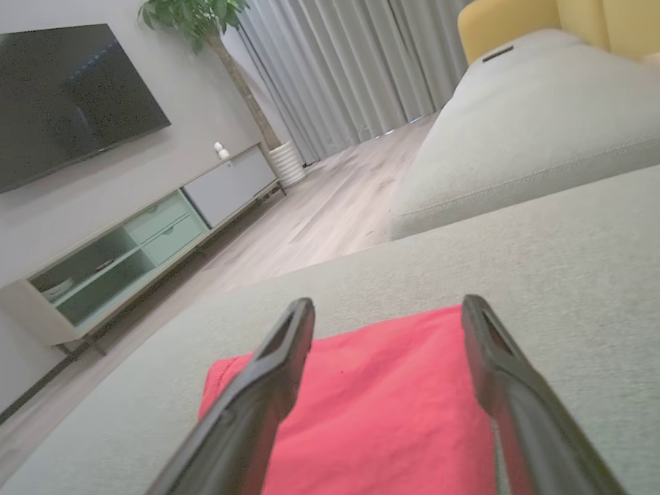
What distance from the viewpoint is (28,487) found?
1.297ft

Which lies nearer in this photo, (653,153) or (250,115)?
(653,153)

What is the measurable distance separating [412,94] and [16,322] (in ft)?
11.319

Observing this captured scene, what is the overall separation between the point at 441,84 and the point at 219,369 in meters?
3.778

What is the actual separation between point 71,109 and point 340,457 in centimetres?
280.6

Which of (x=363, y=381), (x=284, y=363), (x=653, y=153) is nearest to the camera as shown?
(x=284, y=363)

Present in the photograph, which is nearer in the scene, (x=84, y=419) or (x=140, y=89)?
(x=84, y=419)

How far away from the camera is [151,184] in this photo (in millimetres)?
2771

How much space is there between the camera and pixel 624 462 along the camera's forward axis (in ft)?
0.425

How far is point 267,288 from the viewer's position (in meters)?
0.532

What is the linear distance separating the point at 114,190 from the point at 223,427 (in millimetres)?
2837

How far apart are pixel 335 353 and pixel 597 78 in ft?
2.728

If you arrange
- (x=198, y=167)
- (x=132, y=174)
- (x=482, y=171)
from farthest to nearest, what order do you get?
1. (x=198, y=167)
2. (x=132, y=174)
3. (x=482, y=171)

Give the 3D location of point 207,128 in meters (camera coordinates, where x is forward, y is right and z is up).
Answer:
(3.336, -1.020, 0.995)

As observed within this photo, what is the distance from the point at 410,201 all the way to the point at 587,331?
0.492 metres

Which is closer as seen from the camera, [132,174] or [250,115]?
[132,174]

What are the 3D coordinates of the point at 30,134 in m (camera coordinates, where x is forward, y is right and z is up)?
(2.160, -1.575, 0.593)

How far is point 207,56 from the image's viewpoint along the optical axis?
3551mm

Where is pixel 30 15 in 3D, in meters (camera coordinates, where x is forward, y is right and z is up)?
(2.397, -1.750, 1.359)

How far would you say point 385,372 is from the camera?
0.691 feet

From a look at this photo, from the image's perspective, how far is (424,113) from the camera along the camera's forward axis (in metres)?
3.667

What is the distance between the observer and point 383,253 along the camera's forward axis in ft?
1.446

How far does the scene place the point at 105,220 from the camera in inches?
96.10
